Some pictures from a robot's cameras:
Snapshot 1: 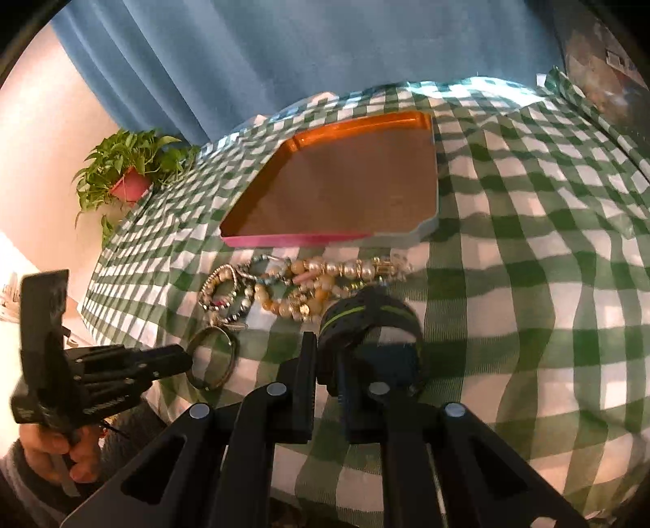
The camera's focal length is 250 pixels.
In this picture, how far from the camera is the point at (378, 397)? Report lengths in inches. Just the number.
2.8

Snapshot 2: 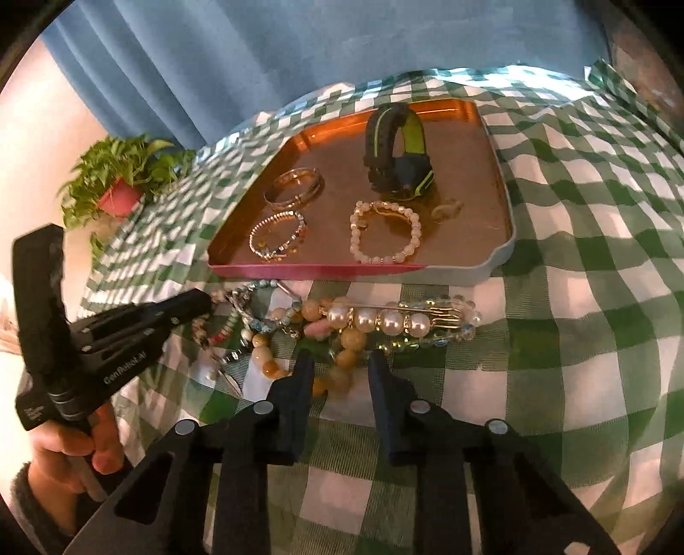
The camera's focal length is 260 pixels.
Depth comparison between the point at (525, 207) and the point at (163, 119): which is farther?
point at (163, 119)

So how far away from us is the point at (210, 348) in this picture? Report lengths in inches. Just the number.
7.0

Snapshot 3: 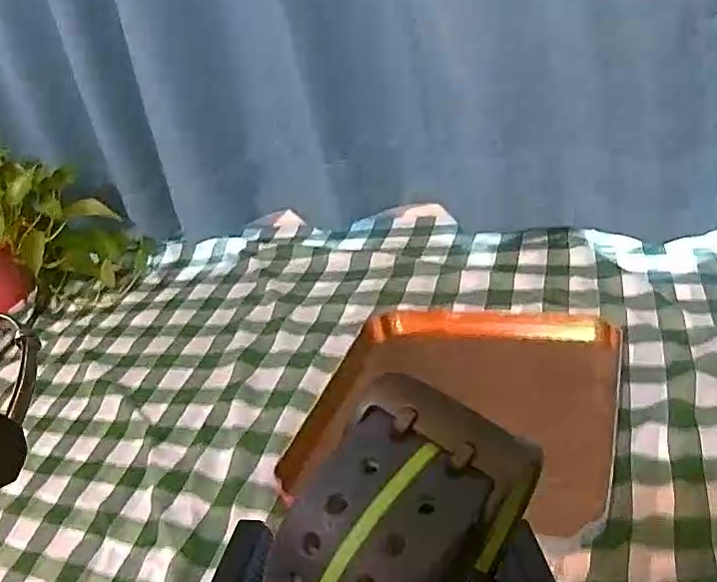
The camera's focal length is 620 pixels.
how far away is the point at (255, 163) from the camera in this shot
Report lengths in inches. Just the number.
33.4

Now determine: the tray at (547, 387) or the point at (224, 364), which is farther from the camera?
point at (224, 364)

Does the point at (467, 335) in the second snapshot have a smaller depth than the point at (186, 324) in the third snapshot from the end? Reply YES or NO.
YES.

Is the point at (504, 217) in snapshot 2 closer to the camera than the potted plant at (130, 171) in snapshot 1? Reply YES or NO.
YES.

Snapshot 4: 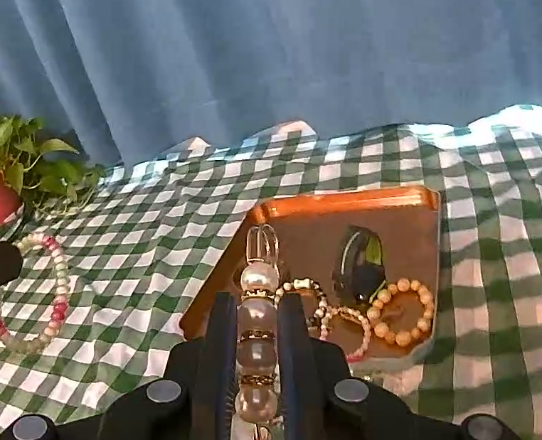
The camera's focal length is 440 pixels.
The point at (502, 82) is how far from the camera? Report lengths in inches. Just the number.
21.2

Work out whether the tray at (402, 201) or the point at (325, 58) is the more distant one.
point at (325, 58)

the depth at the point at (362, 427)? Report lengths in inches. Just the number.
2.7

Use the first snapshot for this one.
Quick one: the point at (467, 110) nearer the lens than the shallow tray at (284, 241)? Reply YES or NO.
NO.

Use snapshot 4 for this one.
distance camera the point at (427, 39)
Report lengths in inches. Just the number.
21.1

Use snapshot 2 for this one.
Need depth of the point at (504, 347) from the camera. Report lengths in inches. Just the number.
4.1

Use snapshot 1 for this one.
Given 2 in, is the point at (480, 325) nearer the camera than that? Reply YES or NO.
NO.

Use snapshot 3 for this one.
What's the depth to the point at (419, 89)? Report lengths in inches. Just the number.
27.5

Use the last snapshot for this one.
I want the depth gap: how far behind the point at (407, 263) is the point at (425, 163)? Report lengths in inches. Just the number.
5.6

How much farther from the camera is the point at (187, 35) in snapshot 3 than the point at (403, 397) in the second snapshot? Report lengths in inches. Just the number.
25.8

